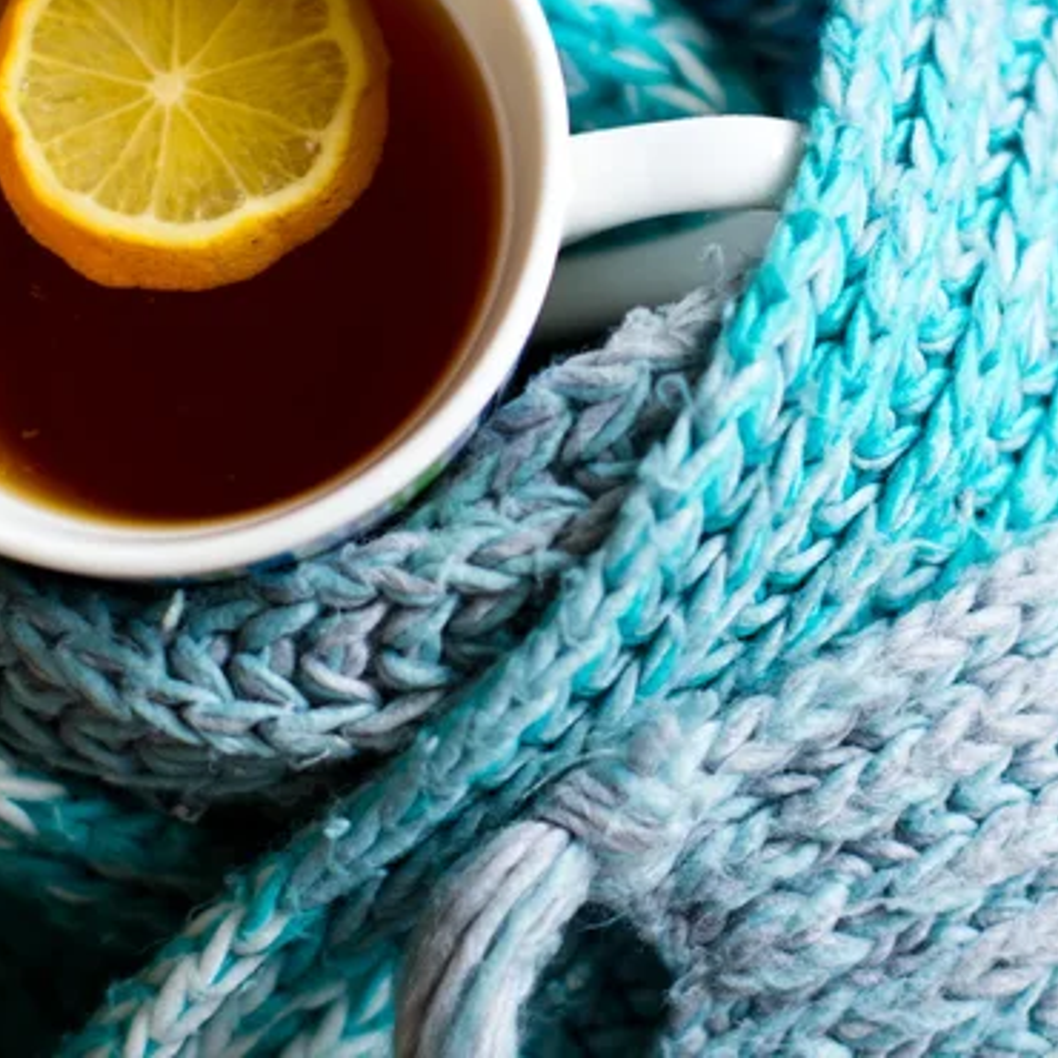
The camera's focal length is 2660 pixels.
For the log: distance between the lemon slice located at 184,98 and the cup handle located at 659,193? [centimetres]
Answer:
6.5 cm
Looking at this photo, what's the depth of the lemon slice located at 184,98? [centimetres]
Answer:
34.4 cm
what depth is the cup handle located at 659,193 at
[centimetres]
Answer:
33.0 cm
what is distance of the spot at 579,842 to the camera
[centimetres]
Answer:
33.7 cm
Estimate how far from the lens the spot at 301,401 is. [centimetres]
Answer:
34.6 cm
Please verify whether the lens is less than 23 cm from the spot at 238,213.
Answer:
no
Report the depth value at the spot at 15,255. [centimetres]
Answer:
34.9 cm
